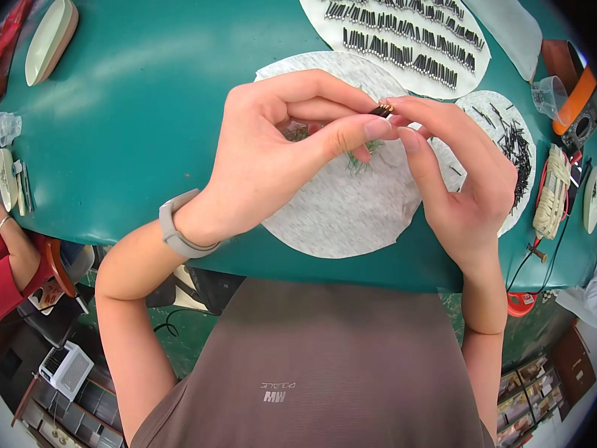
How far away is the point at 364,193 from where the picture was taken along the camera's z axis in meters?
0.211

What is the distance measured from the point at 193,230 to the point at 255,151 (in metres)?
0.075

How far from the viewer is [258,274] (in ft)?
1.062

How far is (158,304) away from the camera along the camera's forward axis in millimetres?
492

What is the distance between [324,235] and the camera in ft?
0.753

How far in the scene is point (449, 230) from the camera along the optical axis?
0.131m

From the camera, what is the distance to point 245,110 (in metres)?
0.108

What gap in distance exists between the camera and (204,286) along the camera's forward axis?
449mm

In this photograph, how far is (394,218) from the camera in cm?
21.7

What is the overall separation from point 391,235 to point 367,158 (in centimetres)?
10.3

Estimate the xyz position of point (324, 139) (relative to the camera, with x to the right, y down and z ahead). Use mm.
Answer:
(15, -47, 123)

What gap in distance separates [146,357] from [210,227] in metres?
0.172

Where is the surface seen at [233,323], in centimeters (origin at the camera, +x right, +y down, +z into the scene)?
(-7.8, 12.0, 25.3)

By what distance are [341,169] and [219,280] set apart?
1.239 feet

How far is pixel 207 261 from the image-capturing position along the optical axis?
32.6 centimetres

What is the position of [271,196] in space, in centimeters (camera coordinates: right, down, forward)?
(-1.5, -1.6, 13.0)
